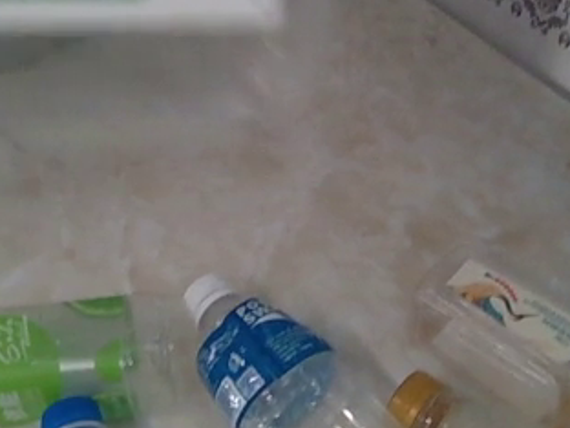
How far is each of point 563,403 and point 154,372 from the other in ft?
0.753

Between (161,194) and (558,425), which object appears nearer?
(558,425)

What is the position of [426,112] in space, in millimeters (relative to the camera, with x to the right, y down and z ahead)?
(121, -87, 610)

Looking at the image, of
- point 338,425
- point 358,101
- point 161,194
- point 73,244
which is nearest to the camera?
point 338,425

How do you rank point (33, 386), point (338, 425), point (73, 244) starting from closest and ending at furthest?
point (33, 386)
point (338, 425)
point (73, 244)

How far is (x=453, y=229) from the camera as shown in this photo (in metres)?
0.513

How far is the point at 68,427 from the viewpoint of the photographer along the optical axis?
36.4cm

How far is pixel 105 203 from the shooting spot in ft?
1.750

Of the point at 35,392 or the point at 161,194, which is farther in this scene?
the point at 161,194

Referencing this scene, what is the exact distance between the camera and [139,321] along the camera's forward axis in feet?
1.510

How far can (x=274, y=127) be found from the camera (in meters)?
0.597

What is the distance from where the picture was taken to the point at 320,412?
1.249ft

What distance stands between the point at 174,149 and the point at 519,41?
0.336 metres

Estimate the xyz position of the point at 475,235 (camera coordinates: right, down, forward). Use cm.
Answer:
(13.5, 1.4, 51.0)

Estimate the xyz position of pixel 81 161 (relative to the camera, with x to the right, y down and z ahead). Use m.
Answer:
(-0.161, -0.042, 0.567)

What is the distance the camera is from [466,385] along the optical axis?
1.390ft

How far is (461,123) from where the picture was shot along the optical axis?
59.7 cm

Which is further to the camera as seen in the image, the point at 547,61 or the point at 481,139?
the point at 547,61

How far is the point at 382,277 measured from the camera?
48.5 cm

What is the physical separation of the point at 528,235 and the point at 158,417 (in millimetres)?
281

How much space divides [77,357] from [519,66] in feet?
1.599

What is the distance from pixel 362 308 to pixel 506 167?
183 mm

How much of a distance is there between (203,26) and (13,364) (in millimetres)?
288
